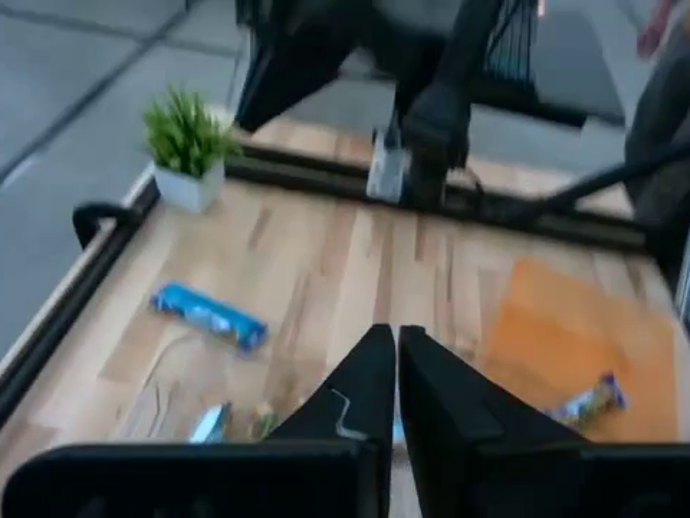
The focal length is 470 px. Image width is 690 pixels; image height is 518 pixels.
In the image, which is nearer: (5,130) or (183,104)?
(183,104)

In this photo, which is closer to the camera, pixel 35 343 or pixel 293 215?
pixel 35 343

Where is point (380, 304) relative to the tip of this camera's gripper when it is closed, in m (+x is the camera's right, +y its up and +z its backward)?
(0.031, -0.035, -0.454)

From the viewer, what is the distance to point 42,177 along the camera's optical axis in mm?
1851

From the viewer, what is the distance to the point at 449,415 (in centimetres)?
6.5

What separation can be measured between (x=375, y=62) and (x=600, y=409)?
1.369 ft

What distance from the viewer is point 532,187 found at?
755mm

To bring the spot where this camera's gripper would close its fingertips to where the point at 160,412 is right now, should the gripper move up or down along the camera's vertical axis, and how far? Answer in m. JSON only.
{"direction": "down", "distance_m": 0.126}

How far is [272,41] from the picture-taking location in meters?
0.282

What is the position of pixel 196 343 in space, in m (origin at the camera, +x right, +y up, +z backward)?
(-0.158, -0.090, -0.498)

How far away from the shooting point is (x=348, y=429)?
0.060 metres

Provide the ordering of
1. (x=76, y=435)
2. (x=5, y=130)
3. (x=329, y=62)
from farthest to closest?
1. (x=5, y=130)
2. (x=76, y=435)
3. (x=329, y=62)

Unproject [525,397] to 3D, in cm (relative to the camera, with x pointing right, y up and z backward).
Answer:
(19.4, -14.9, -49.3)

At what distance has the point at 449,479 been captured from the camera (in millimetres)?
67

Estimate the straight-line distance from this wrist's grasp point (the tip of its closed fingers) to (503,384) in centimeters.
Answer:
43.9

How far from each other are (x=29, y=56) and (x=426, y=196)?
2700mm

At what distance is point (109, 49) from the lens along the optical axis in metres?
2.619

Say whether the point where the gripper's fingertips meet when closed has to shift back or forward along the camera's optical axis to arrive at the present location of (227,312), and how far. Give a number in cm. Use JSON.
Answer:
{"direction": "forward", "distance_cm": 39.7}

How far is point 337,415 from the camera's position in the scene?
64mm

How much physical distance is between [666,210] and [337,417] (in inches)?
29.59

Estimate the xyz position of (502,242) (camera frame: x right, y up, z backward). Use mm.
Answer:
(226, 24, -664)

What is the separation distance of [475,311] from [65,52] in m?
2.834

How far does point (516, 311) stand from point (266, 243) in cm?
32.9

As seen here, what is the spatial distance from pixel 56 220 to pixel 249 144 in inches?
52.40

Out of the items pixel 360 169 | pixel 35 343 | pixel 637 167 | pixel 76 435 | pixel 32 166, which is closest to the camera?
pixel 76 435

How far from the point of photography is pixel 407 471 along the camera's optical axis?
426mm

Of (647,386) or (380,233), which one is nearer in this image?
(647,386)
